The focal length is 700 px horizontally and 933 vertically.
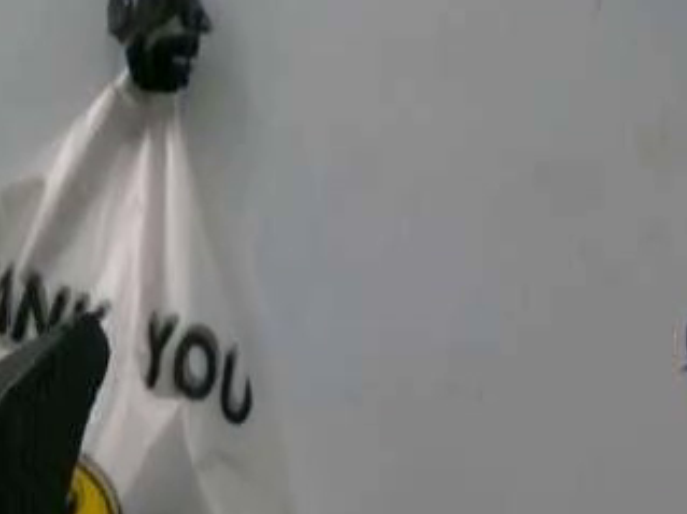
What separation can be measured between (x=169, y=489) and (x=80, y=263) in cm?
12.2

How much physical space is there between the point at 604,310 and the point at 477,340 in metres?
0.079

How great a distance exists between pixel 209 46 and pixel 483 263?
20.4cm

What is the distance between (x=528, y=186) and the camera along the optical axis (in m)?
0.443

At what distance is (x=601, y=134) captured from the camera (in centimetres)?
44.4

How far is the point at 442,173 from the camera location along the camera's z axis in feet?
1.464

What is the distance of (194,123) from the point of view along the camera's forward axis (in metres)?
0.457

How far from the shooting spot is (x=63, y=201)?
1.412 feet

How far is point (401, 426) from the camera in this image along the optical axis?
432 millimetres

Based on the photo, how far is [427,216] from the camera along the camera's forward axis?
0.444 m

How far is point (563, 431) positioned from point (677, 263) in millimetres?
104

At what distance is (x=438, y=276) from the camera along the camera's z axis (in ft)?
1.444

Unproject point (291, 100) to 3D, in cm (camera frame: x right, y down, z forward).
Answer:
(-3.4, -7.5, 45.5)

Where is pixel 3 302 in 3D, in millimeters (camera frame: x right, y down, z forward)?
(-204, 21, 413)

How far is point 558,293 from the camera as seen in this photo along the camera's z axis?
436mm

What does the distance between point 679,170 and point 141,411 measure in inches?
13.47

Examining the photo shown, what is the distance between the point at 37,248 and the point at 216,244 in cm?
10.9

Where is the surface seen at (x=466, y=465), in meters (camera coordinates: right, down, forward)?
(0.075, 0.097, 0.428)
